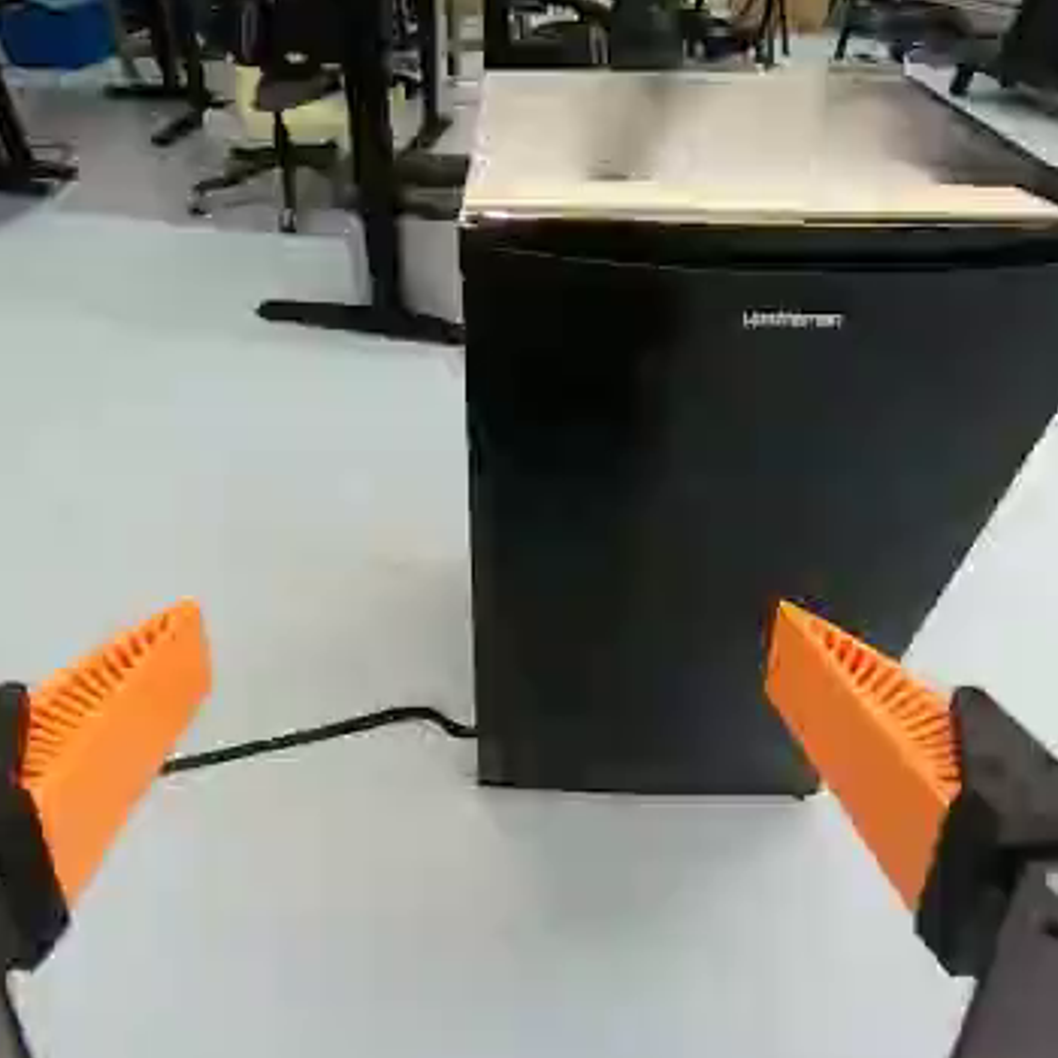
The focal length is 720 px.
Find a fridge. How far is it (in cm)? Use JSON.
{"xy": [784, 312], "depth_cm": 50.5}
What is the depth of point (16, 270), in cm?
213.2
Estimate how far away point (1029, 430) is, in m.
0.568
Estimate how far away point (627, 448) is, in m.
0.588
